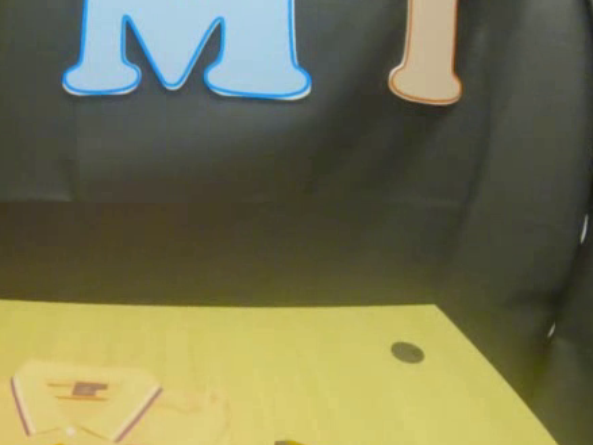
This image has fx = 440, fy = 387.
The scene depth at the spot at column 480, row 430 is 46.3 centimetres.
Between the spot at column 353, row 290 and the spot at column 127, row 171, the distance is 43.3 centimetres.
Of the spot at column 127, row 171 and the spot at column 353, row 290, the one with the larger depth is the spot at column 353, row 290.
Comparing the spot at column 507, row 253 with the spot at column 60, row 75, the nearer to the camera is the spot at column 60, row 75.
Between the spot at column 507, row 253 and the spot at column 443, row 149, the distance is 24.6 centimetres.
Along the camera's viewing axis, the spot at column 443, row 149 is 70.3 centimetres out.
